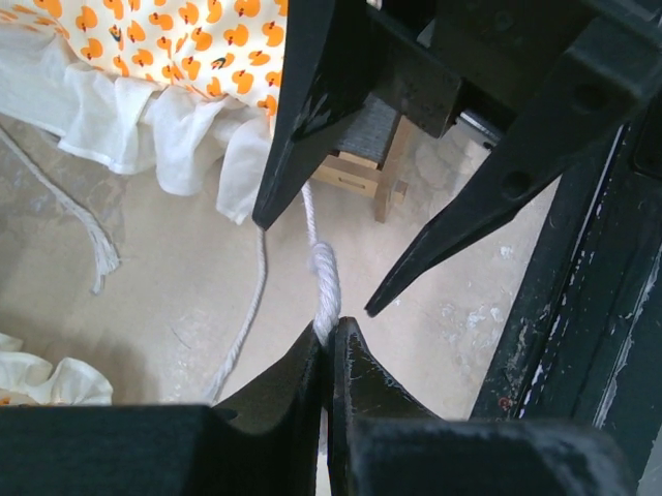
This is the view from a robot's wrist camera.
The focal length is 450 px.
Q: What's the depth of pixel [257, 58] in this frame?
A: approx. 30.7 cm
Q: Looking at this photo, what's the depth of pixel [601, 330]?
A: approx. 37.4 cm
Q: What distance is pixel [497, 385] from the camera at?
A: approx. 38.6 cm
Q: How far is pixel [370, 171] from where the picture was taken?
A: approx. 31.9 cm
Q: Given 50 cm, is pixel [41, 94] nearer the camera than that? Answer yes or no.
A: yes
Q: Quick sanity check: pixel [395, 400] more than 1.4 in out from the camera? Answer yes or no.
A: yes
